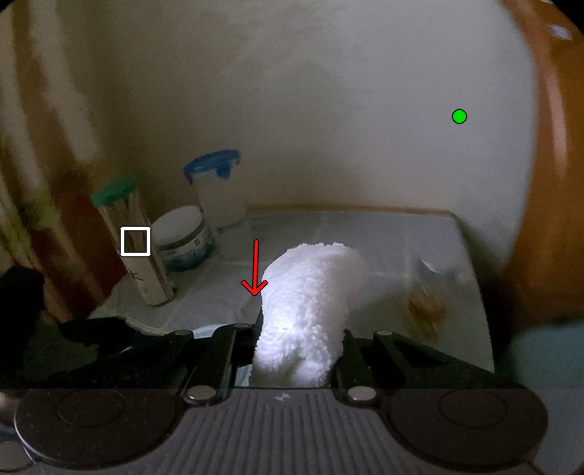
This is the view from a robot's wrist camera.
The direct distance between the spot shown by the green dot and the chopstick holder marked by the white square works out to 52cm.
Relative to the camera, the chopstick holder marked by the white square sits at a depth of 31cm.
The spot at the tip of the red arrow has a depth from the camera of 35cm.
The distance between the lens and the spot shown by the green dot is 34cm.
